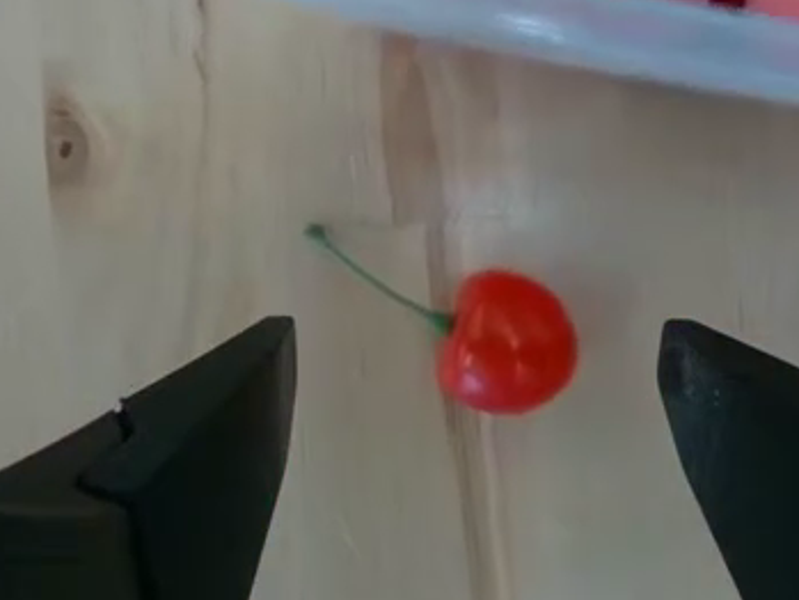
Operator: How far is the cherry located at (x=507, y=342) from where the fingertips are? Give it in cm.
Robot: 2
